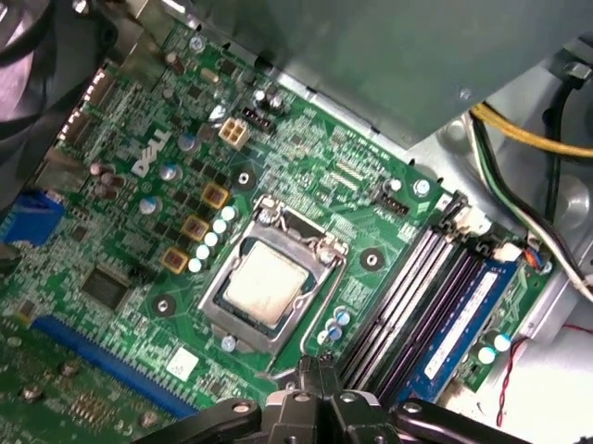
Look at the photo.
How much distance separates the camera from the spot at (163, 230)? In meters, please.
0.183
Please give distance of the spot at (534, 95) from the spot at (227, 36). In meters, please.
0.165
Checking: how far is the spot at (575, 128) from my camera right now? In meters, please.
0.192
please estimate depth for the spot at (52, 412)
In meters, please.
0.134
